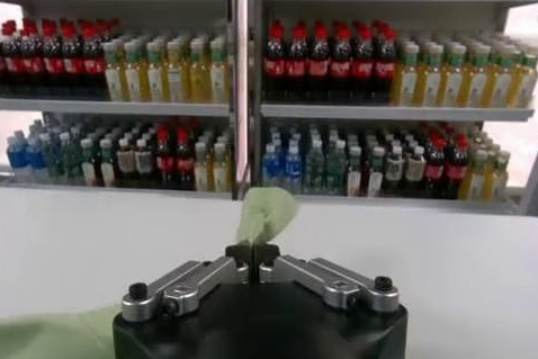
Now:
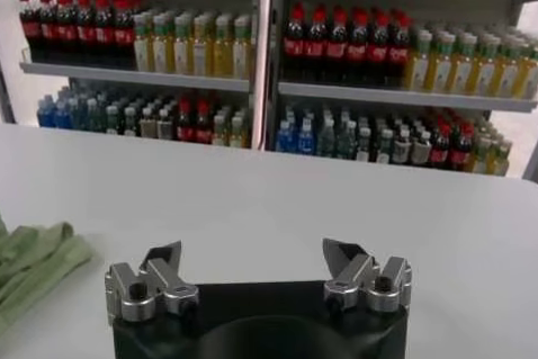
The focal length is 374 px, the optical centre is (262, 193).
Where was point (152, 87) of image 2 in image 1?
[128, 116]
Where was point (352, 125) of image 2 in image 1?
[341, 144]
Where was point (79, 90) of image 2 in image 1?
[52, 123]
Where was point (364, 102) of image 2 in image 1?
[352, 120]
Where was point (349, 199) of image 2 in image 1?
[344, 263]
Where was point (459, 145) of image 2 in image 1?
[455, 159]
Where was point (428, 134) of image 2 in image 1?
[421, 149]
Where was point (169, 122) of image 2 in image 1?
[148, 152]
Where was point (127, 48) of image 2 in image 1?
[99, 78]
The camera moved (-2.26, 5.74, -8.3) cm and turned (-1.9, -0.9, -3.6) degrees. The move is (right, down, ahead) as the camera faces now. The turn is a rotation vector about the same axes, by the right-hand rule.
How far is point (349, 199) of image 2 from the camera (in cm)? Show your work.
Same point in image 1: (344, 263)
Lens distortion: small
Corrected for the turn = (344, 263) rotated by (1.9, 0.9, 3.6) degrees = (346, 256)
Shift in y = 256 - 199 = 57 px
Pixels from centre = 256 - 193 = 63 px
Depth = (focal length * move down - pixels from centre * move ahead) / shift = (374 * 5.74 - 63 * (-8.3)) / 57 = (2146.76 - (-522.9)) / 57 = 2669.66 / 57 = 46.8 cm
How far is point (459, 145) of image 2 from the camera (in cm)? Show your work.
Same point in image 1: (455, 159)
Lens distortion: small
Corrected for the turn = (455, 159) rotated by (1.9, 0.9, 3.6) degrees = (465, 159)
Shift in y = 159 - 145 = 14 px
Pixels from centre = 159 - 193 = -34 px
Depth = (focal length * move down - pixels from centre * move ahead) / shift = (374 * 5.74 - (-34) * (-8.3)) / 14 = (2146.76 - 282.2) / 14 = 1864.56 / 14 = 133.2 cm
